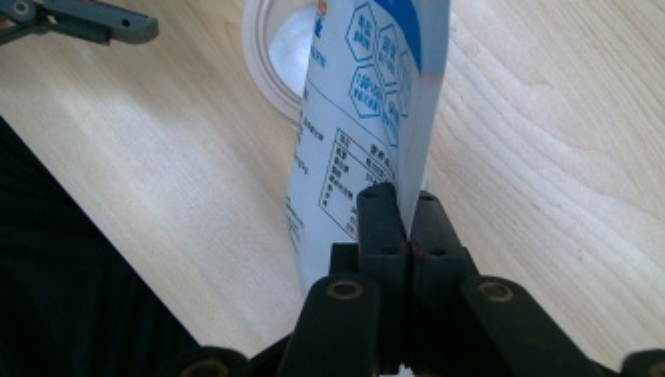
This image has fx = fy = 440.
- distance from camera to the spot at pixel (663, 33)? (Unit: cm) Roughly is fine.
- About 26 centimeters
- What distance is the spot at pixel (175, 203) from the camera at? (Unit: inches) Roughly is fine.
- About 11 inches
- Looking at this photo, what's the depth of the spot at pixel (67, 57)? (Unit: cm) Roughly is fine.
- About 27 centimeters
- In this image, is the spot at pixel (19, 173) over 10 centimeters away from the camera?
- Yes
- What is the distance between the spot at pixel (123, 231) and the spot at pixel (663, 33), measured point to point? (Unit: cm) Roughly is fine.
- About 35 centimeters
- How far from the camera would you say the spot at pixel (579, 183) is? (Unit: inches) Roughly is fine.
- About 10 inches
